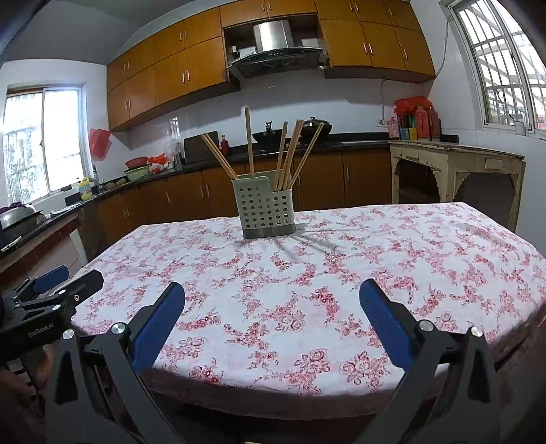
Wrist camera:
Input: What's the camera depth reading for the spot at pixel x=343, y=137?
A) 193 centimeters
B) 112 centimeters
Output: A
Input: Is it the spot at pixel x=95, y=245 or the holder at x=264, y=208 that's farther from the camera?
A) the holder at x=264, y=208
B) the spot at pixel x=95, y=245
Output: B
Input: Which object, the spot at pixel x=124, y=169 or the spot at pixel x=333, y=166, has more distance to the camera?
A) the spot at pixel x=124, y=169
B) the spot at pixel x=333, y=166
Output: A
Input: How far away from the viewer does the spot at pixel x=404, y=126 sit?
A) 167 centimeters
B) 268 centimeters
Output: A
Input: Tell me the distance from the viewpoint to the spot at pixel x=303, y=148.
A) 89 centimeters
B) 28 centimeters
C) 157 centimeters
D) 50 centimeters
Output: C
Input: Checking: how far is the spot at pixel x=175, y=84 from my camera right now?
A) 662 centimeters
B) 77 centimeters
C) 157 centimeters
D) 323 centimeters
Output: C
